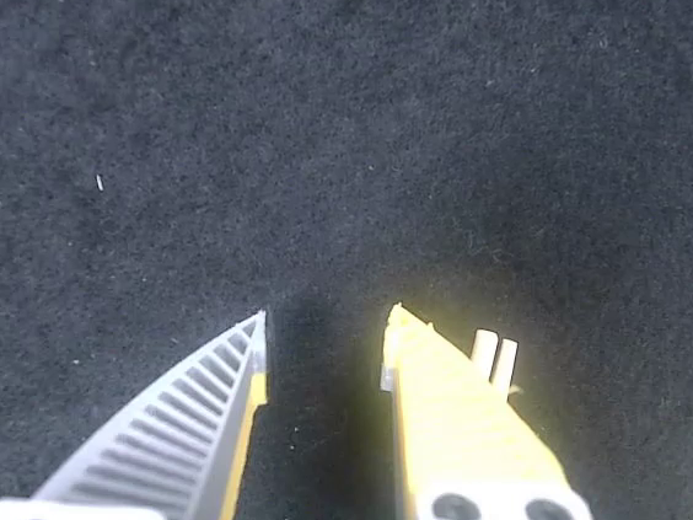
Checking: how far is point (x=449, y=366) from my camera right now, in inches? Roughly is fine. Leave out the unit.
4
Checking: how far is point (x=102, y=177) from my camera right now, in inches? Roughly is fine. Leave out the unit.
5
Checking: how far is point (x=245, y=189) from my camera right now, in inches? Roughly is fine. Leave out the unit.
5
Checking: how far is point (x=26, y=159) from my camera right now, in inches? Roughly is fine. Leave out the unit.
5
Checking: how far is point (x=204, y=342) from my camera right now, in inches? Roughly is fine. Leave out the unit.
5
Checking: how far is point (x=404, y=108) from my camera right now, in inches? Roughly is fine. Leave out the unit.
5
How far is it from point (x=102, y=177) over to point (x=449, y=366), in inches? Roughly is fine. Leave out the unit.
3
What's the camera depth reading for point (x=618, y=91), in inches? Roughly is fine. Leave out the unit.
6
